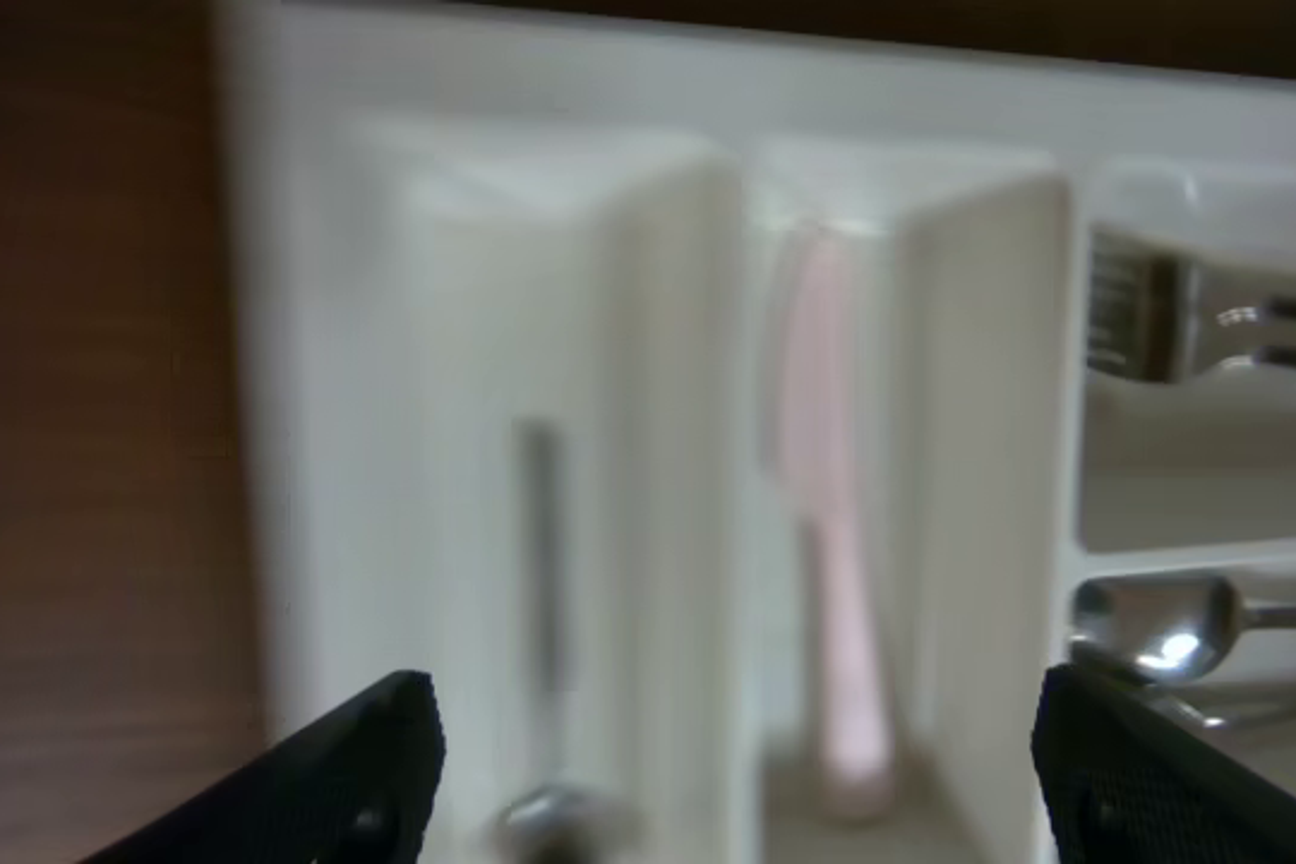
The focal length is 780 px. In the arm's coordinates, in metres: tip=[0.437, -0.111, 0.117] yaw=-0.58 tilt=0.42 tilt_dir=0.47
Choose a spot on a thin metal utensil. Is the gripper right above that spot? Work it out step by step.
Thin metal utensil: at (1182, 322)
Going straight down, the gripper lands at: (642, 514)
Gap right in the image ≈ 0.163 m
Gap up in the image ≈ 0.056 m
Image right, in the arm's axes = (cos(yaw), sin(yaw)) = (cos(-0.58), sin(-0.58)) = (0.836, -0.548)
Image up, in the arm's axes = (-sin(yaw), cos(yaw)) = (0.548, 0.836)
Move = gap right · image right + gap up · image up = 0.163 · (0.836, -0.548) + 0.056 · (0.548, 0.836) = (0.167, -0.043) m
Target = tip + move = (0.437, -0.111) + (0.167, -0.043) = (0.604, -0.154) m
Distance to move = √(0.167² + (-0.043)²) = 0.172 m
Lined up (within 0.02 m)? 0.172 ≥ 0.02, so no
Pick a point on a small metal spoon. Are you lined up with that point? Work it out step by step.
Small metal spoon: at (1160, 622)
Going straight down, the gripper lands at: (642, 514)
Gap right in the image ≈ 0.162 m
Gap up in the image ≈ -0.039 m
Image right, in the arm's axes = (cos(yaw), sin(yaw)) = (cos(-0.58), sin(-0.58)) = (0.836, -0.548)
Image up, in the arm's axes = (-sin(yaw), cos(yaw)) = (0.548, 0.836)
Move = gap right · image right + gap up · image up = 0.162 · (0.836, -0.548) + (-0.039) · (0.548, 0.836) = (0.114, -0.121) m
Target = tip + move = (0.437, -0.111) + (0.114, -0.121) = (0.551, -0.232) m
Distance to move = √(0.114² + (-0.121)²) = 0.166 m
Lined up (within 0.02 m)? 0.166 ≥ 0.02, so no
